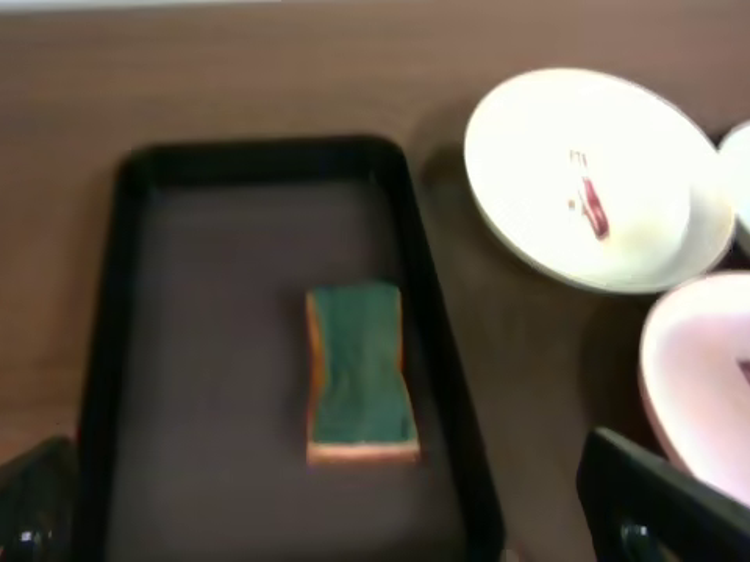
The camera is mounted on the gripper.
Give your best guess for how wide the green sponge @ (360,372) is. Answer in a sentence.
The physical width of the green sponge @ (360,372) comes out to 4.8cm.
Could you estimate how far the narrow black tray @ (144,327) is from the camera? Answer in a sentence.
The camera is separated from the narrow black tray @ (144,327) by 29.9cm.
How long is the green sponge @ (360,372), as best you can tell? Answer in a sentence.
In real life, the green sponge @ (360,372) is about 9.5cm long.
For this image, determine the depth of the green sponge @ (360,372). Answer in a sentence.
Measured from the camera, the green sponge @ (360,372) is 26.4cm away.
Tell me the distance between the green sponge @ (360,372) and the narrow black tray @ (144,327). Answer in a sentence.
The narrow black tray @ (144,327) lies at a distance from the green sponge @ (360,372) of about 13.2cm.
